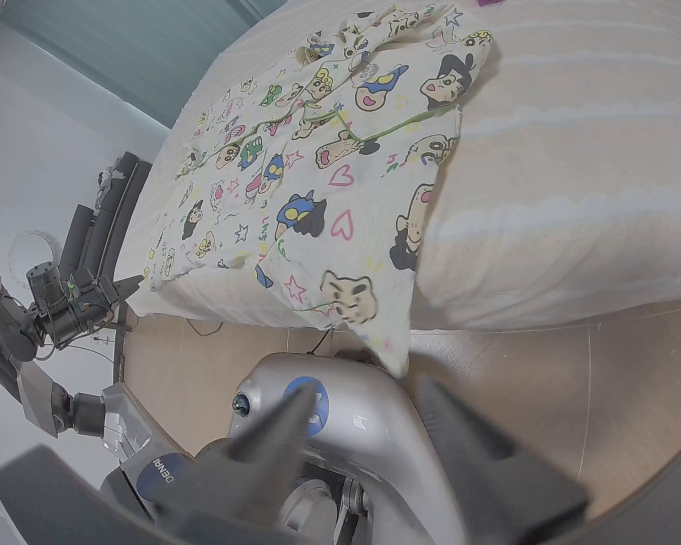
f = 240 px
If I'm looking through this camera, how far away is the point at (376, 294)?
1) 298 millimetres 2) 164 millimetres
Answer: 2
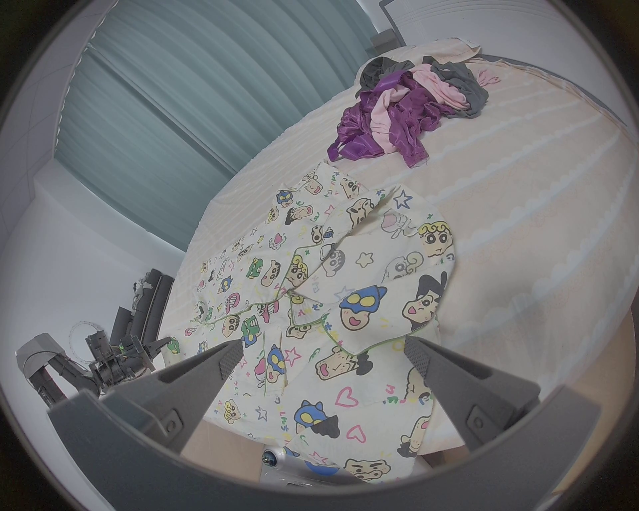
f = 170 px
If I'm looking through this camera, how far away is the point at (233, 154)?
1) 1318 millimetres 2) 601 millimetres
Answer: 1
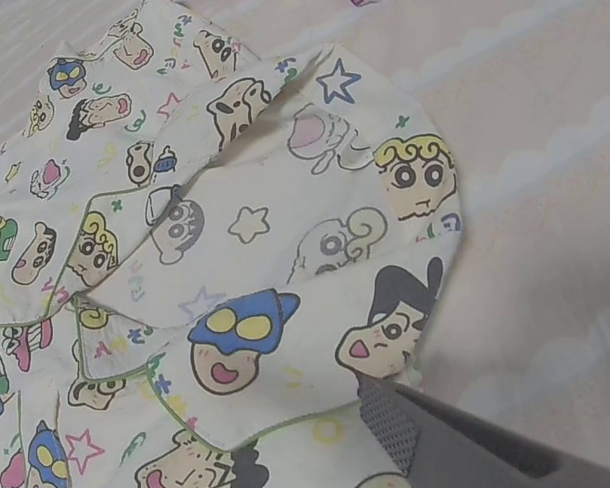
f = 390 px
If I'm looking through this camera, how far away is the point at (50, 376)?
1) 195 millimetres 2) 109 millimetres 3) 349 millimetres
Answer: 1
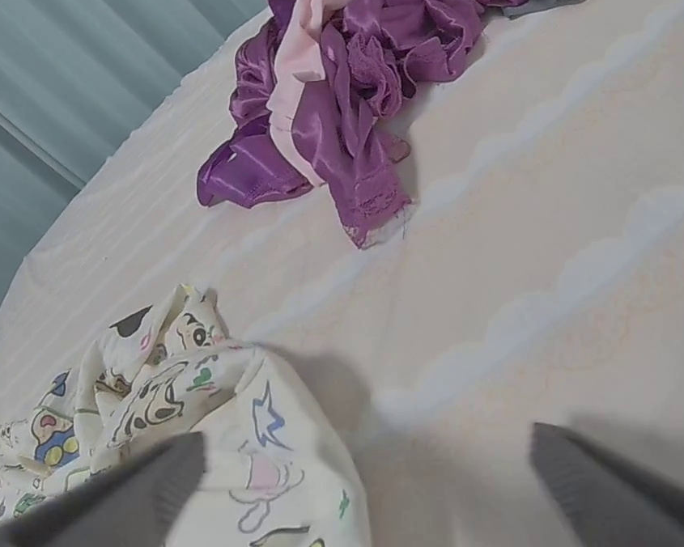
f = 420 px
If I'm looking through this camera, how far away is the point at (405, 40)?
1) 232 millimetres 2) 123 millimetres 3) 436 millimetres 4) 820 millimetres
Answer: 1
